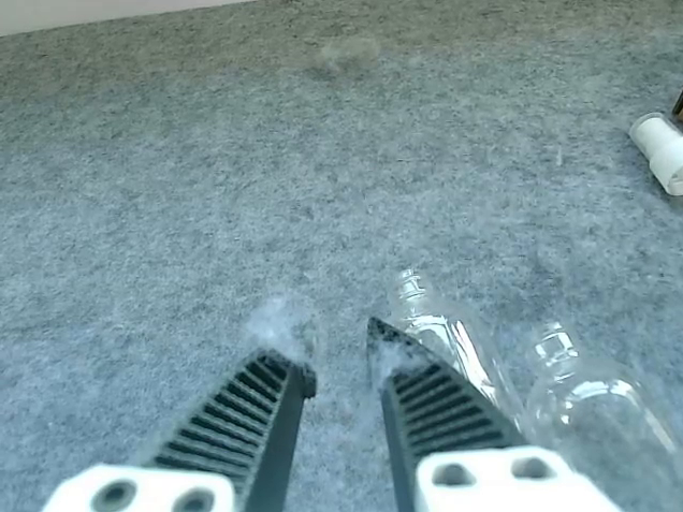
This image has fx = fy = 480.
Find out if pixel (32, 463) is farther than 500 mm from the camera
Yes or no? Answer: no
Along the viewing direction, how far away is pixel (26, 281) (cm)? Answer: 24.7 cm
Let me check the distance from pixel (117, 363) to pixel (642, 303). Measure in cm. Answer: 22.4 cm
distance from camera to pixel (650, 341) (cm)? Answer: 19.1 cm
